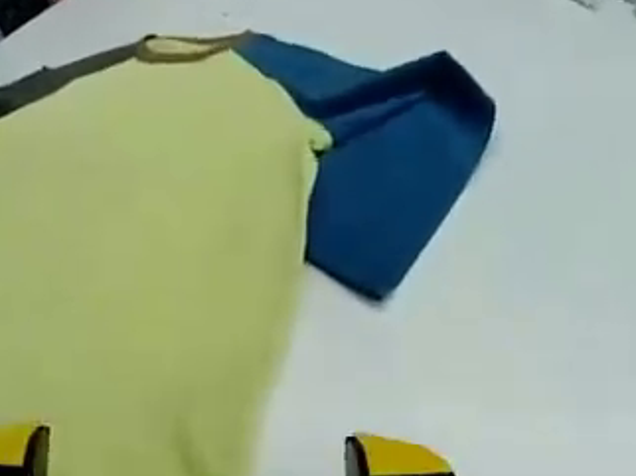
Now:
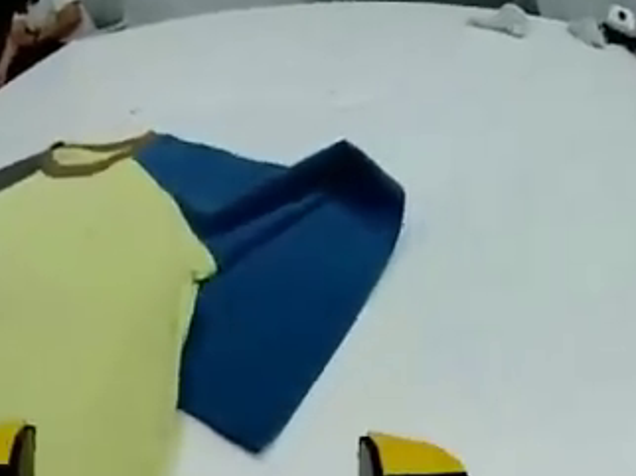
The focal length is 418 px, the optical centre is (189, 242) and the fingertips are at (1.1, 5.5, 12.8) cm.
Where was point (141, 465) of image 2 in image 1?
[263, 306]
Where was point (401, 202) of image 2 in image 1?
[492, 113]
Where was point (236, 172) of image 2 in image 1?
[337, 71]
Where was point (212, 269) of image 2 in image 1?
[328, 143]
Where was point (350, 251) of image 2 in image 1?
[449, 144]
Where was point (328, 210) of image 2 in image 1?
[428, 108]
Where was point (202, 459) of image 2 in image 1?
[326, 305]
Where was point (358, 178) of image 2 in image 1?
[455, 86]
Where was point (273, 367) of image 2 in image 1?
[389, 230]
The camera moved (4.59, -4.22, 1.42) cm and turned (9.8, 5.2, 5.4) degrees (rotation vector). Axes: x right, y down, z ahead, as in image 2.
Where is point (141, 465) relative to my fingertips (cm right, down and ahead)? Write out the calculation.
Same point in image 1: (263, 306)
Lens distortion: too large to triangulate
Depth ≈ 17.4 cm
Right of the camera ≈ -2.3 cm
Down from the camera ≈ 10.4 cm
Offset = (right, down, depth) − fingertips = (-2.3, 10.4, 17.4) − (1.1, 5.5, 12.8) = (-3.4, 4.9, 4.6) cm
Between the fingers? no
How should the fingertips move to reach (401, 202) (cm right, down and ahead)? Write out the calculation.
Same point in image 1: (492, 113)
Lens distortion: too large to triangulate
Depth ≈ 23.5 cm
Right of the camera ≈ 13.2 cm
Down from the camera ≈ -2.5 cm
Offset = (right, down, depth) − fingertips = (13.2, -2.5, 23.5) − (1.1, 5.5, 12.8) = (12.1, -8.0, 10.7) cm
Between the fingers? no
